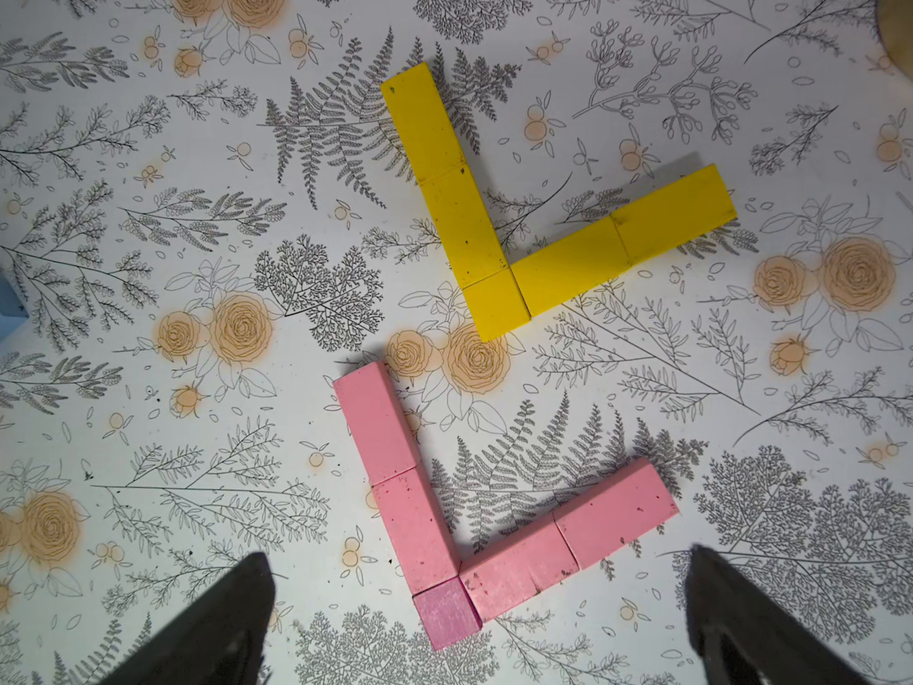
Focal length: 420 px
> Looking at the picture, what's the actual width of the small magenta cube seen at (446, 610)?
To fit around the small magenta cube seen at (446, 610), the fingers should spread 3.0 cm.
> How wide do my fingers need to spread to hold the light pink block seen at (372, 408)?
The width across the light pink block seen at (372, 408) works out to 3.2 cm.
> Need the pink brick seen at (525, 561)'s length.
The object referred to as the pink brick seen at (525, 561) is roughly 6.0 cm long.
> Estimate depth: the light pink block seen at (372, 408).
The light pink block seen at (372, 408) appears at a camera distance of 24.0 cm.
